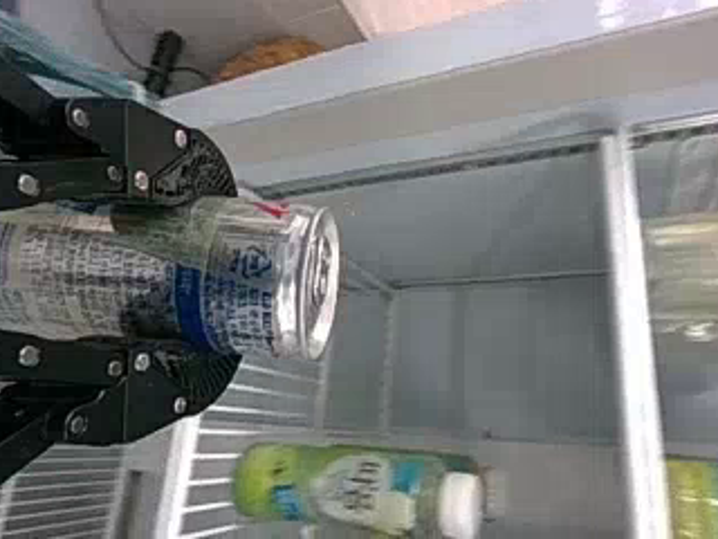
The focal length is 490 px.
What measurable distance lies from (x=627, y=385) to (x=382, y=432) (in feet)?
1.426

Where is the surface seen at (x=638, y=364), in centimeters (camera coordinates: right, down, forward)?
(13.2, 4.5, 22.0)

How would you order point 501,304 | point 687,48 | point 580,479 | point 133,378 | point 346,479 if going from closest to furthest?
point 133,378 → point 687,48 → point 346,479 → point 580,479 → point 501,304

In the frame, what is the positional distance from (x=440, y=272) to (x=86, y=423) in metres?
0.504

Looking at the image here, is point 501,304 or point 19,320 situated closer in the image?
point 19,320

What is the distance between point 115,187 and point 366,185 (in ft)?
0.888

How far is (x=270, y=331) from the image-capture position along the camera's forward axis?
0.479ft

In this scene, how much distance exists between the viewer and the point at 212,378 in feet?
0.529

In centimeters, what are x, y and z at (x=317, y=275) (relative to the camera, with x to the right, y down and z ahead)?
(-1.3, 0.2, 15.6)

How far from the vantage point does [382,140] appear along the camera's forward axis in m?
0.331

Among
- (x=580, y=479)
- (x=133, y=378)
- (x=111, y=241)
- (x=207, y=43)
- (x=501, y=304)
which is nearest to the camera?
(x=133, y=378)

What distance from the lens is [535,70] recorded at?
0.253 meters

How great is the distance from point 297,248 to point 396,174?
23.5cm

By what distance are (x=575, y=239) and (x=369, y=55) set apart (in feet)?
0.929

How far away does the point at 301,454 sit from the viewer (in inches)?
14.38

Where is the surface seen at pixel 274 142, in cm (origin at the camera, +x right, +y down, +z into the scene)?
(-5.8, -8.9, 34.5)

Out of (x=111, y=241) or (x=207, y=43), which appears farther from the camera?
(x=207, y=43)

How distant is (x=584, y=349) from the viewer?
0.557 metres

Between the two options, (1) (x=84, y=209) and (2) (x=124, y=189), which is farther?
(1) (x=84, y=209)

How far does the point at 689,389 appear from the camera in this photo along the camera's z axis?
0.498m

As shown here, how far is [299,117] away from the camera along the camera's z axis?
0.317 meters

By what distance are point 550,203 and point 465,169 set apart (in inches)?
3.60

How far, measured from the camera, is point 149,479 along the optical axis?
799 mm
